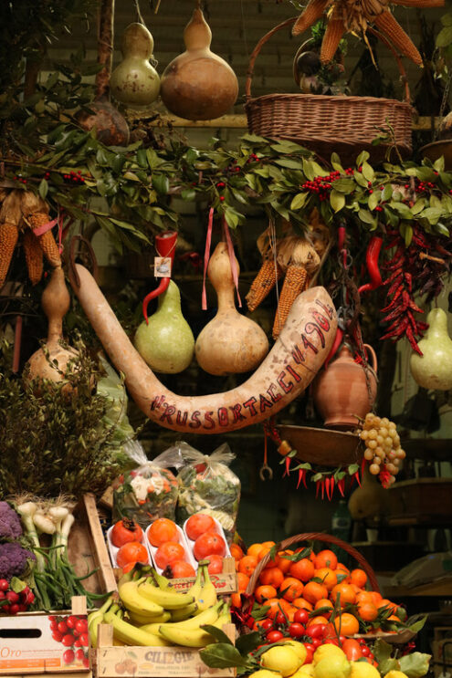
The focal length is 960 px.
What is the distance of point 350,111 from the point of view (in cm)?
383

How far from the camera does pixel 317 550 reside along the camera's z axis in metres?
6.92

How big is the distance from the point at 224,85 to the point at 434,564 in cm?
376

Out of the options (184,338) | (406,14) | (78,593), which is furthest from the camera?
(406,14)

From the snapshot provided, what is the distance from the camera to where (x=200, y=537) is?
3.49 m

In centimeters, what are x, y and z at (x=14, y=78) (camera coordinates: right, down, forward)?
(-81, -99, 368)

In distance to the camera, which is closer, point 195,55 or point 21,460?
point 21,460

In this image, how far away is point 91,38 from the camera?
6059 millimetres

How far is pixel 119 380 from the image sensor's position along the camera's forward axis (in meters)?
3.98

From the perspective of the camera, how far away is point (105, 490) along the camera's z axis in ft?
12.3

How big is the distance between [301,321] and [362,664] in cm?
126

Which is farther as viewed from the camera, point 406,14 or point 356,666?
point 406,14

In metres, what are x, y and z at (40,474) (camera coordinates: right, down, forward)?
(-0.66, 0.48, 3.41)

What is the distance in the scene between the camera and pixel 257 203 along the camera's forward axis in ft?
12.6

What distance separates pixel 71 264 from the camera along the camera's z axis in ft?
12.3

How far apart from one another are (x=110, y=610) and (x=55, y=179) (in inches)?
64.1

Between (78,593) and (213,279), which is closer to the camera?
(78,593)

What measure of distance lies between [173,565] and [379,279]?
141 cm

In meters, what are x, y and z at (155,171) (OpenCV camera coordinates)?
(-0.28, -0.66, 3.77)

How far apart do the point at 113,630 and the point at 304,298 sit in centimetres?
148

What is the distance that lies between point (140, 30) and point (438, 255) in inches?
62.7

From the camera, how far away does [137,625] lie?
9.76 ft

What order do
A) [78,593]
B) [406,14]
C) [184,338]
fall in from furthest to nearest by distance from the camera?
[406,14]
[184,338]
[78,593]
